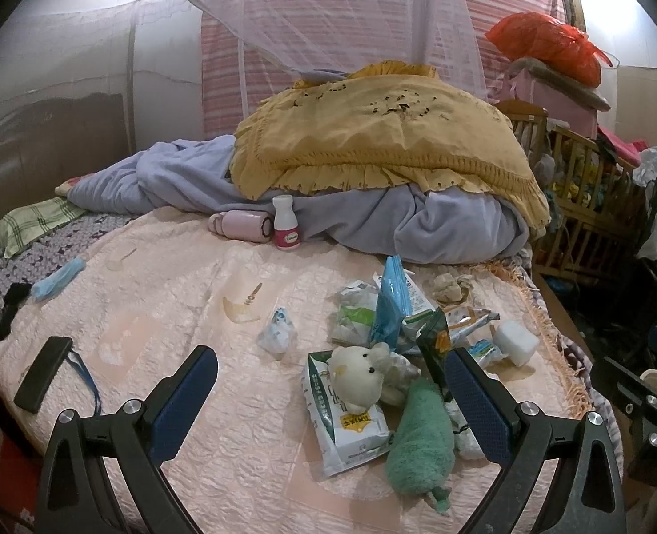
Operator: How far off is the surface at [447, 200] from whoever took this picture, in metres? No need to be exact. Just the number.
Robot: 0.40
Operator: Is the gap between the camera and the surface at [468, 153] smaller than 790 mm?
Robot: yes
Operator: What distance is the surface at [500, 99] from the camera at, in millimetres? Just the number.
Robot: 1025
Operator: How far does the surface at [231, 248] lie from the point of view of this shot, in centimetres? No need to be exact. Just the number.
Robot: 52
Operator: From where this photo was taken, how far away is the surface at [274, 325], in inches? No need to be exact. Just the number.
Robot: 13
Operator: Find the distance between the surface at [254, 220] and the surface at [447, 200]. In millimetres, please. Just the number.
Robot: 382
